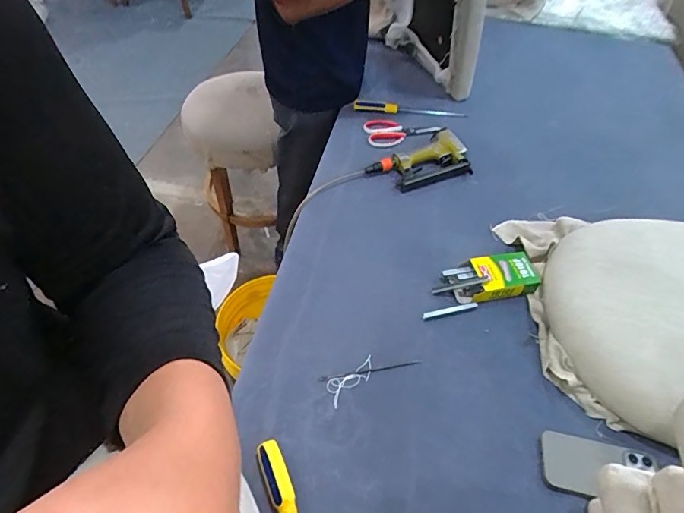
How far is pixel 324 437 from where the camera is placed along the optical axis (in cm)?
65.0

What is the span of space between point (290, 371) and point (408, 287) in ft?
0.88

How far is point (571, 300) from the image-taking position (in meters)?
0.74

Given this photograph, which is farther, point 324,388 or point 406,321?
point 406,321

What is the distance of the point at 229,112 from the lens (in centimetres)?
148.8

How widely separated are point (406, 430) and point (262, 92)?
1.19 m

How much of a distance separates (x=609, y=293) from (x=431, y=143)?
1.736ft

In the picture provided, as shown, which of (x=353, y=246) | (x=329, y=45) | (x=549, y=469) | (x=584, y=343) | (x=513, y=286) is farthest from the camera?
(x=329, y=45)

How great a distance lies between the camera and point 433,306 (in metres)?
0.80

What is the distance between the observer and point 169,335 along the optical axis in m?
0.28

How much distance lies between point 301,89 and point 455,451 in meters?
0.94

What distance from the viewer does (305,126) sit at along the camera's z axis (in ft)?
4.07

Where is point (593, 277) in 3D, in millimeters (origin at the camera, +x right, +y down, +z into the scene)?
(426, 35, 753)

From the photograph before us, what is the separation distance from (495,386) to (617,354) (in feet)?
0.61

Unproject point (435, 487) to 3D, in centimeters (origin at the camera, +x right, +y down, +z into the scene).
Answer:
(12.9, 32.1, 61.6)

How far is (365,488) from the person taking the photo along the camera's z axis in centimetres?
61.0

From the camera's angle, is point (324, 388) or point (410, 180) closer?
point (324, 388)

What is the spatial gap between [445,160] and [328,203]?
31.1cm

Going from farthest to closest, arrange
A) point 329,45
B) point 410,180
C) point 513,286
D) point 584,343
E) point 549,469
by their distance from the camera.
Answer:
point 329,45, point 410,180, point 513,286, point 584,343, point 549,469

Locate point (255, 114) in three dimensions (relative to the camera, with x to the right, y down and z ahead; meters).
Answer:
(-0.280, -0.463, 1.443)

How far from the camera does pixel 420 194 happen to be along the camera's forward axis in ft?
3.29

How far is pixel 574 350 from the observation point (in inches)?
27.91

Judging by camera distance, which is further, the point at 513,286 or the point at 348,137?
the point at 348,137
